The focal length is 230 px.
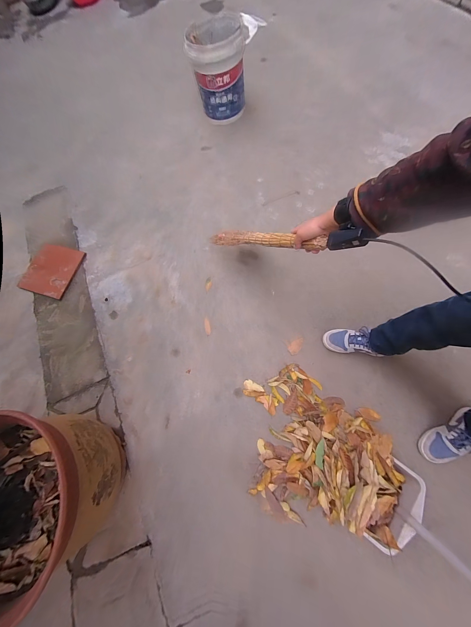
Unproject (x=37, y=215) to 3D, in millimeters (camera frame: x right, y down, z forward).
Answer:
(-1151, -571, 1323)

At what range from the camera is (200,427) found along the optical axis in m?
0.881

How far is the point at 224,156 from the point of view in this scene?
1.311 metres

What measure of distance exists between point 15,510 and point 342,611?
1.204 m

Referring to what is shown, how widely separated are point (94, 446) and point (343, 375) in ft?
2.915

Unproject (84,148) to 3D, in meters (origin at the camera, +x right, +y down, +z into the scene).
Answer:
(-0.968, -1.061, 1.461)

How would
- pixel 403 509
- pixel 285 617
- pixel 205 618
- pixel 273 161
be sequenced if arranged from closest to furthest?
pixel 403 509 → pixel 205 618 → pixel 285 617 → pixel 273 161

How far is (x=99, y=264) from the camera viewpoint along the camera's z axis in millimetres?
1154

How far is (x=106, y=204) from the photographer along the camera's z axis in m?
1.311

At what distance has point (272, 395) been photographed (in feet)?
2.839

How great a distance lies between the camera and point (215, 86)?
46.88 inches

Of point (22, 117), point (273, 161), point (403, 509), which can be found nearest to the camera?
point (403, 509)

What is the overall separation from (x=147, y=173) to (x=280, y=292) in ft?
3.534

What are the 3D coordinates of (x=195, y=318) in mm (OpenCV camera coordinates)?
(-176, 22, 1010)

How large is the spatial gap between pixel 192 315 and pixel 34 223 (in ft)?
3.666

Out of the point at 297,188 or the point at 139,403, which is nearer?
the point at 139,403

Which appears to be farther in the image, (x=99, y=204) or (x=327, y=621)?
(x=99, y=204)

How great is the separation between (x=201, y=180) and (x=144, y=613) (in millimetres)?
1776

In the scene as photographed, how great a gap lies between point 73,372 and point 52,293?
0.427 meters

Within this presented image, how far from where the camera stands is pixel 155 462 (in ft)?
2.799

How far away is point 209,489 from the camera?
82.8 centimetres

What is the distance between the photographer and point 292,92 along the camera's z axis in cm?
144.5

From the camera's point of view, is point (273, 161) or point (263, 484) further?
point (273, 161)
